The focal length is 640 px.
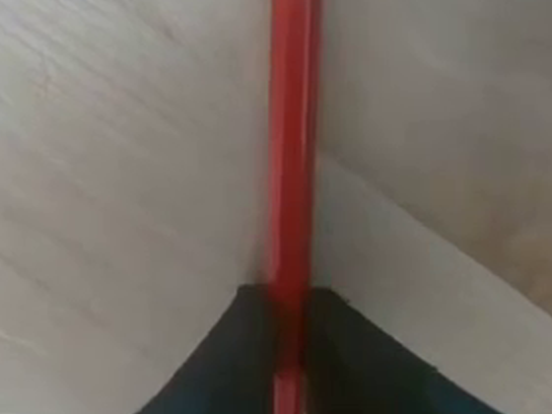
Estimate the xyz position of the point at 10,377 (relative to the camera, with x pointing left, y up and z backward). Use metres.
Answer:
(0.048, -0.031, -0.112)

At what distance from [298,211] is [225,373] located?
0.039 meters

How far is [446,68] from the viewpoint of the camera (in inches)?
3.96

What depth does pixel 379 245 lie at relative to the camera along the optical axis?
107 millimetres

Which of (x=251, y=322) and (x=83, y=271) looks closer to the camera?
(x=251, y=322)

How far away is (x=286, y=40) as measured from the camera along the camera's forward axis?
3.86 inches

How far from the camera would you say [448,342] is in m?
0.111

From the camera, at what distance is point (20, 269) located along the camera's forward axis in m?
0.107

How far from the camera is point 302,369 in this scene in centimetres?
10.9

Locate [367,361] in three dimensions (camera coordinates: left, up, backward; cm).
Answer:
(-1.1, -1.8, -7.7)

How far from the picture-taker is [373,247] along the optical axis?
10.7 cm

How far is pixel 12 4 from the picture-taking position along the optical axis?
0.097 meters

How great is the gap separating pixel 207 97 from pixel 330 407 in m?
0.050

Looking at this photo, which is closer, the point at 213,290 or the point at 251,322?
the point at 251,322

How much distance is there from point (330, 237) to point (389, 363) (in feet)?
0.111

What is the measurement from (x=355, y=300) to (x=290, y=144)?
2.9 centimetres

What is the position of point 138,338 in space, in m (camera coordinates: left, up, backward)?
(0.024, -0.023, -0.110)

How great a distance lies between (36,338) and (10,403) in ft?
0.047

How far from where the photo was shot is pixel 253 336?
0.268ft

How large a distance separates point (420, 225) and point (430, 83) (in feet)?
0.075

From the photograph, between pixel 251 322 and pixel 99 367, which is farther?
pixel 99 367
